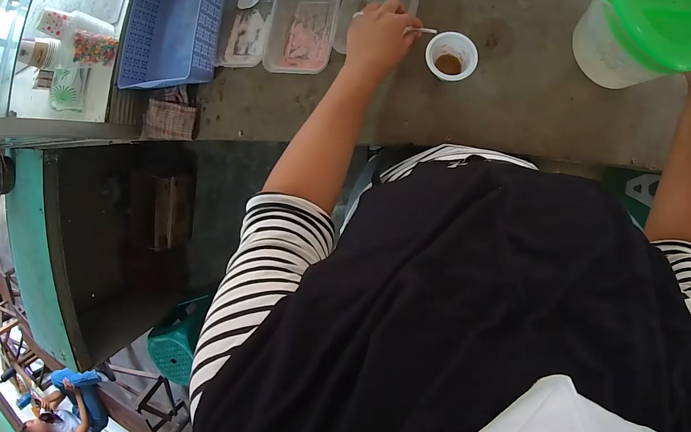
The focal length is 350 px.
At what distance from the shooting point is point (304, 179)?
1.258 ft

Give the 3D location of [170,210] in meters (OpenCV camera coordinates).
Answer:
(-0.814, -0.016, 1.446)

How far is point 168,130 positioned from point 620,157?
84.2cm

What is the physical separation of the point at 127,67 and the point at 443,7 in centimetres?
62.3

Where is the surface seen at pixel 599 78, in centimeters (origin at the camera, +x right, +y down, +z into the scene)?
(38.1, -21.1, 38.7)

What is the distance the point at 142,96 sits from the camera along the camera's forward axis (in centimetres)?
61.5

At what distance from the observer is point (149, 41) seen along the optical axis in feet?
1.94

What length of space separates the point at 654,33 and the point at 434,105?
1.152 ft

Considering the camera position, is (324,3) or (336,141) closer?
(336,141)

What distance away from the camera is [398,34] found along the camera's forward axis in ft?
1.34

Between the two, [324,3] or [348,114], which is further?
[324,3]

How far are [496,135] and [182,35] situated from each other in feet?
2.23

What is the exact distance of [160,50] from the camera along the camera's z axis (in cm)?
60.0

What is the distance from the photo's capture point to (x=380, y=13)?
15.92 inches

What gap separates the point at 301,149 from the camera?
39.2 cm

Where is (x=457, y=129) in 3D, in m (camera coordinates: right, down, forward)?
(0.175, -0.137, 0.510)

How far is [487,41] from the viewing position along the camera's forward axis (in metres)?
0.47

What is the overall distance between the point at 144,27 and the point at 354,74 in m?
0.53

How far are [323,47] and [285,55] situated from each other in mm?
72

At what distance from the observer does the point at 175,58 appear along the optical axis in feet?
2.02
